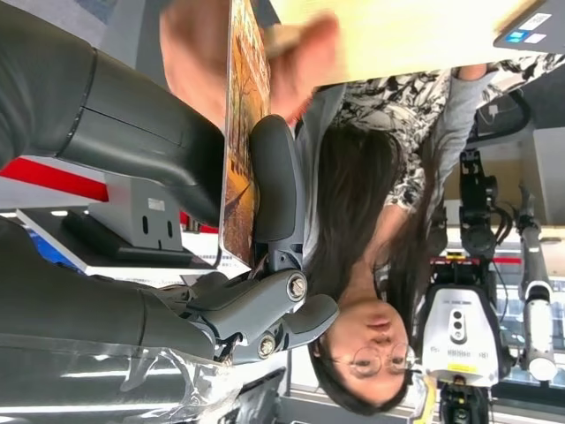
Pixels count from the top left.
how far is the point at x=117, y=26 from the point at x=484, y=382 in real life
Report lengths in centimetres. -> 196.9 centimetres
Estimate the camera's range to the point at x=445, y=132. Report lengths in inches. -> 34.1 inches
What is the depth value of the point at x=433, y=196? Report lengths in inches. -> 33.3 inches
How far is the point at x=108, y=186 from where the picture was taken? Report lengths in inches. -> 40.7 inches
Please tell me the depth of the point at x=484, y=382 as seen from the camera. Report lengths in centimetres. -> 168.4 centimetres
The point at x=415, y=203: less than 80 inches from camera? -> yep
